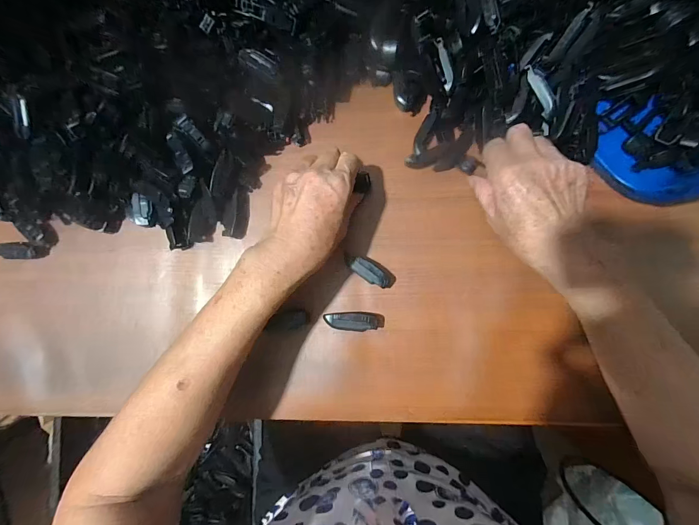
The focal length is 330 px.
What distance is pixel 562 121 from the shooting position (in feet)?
1.05

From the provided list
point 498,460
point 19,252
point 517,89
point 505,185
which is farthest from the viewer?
point 498,460

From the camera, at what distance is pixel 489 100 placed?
1.090ft

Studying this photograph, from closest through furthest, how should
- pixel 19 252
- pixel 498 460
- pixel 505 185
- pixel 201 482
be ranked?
pixel 505 185
pixel 19 252
pixel 498 460
pixel 201 482

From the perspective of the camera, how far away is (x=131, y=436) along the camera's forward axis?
8.92 inches

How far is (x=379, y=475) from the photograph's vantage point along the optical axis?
350 millimetres

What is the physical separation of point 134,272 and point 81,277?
0.212 feet

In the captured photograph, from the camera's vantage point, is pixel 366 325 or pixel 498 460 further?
pixel 498 460

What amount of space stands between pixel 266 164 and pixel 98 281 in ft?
0.76

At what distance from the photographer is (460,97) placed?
337 mm

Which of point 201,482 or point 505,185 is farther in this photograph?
point 201,482

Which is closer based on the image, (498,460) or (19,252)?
(19,252)

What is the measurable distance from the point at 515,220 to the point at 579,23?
19.3 centimetres

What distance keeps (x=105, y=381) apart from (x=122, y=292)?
10.0 centimetres

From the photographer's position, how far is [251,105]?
0.35 meters

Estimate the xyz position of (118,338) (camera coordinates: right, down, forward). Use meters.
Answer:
(-0.258, 0.085, 0.365)

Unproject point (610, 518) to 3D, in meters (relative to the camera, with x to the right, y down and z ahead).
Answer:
(0.418, 0.410, 0.529)

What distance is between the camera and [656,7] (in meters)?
0.29

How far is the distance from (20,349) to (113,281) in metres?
0.13

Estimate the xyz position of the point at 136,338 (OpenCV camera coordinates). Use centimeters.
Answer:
(-23.5, 8.4, 36.1)

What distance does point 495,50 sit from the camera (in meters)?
0.32

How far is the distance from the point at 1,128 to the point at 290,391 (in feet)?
1.28

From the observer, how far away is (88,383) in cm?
36.4
